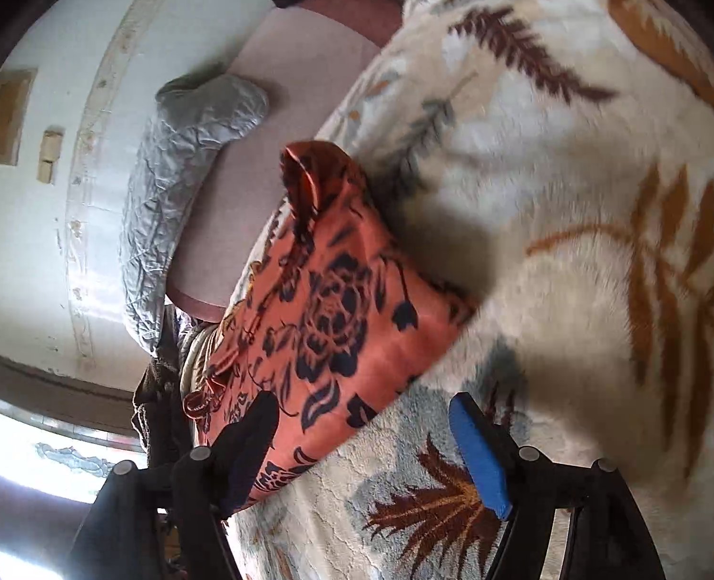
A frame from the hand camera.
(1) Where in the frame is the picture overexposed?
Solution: The bright area at the lower left is washed out to white.
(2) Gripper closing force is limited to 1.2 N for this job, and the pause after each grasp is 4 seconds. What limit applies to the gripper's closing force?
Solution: The closing force is limited to 1.2 N.
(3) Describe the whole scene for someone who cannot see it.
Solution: A shiny orange fabric item with dark flowers lies on a cream blanket patterned with brown, orange and grey leaves. Behind it are pinkish upholstered furniture with grey quilted fabric draped over it and a pale wall. Two dark gripper fingers, one with a blue inner surface, reach in from the bottom of the tilted view.
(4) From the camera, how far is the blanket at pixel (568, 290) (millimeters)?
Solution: Somewhere near 84 millimetres.
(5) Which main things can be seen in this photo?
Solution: Orange floral satin item, leaf-patterned blanket, grey quilted fabric, pinkish upholstered furniture, gripper fingers
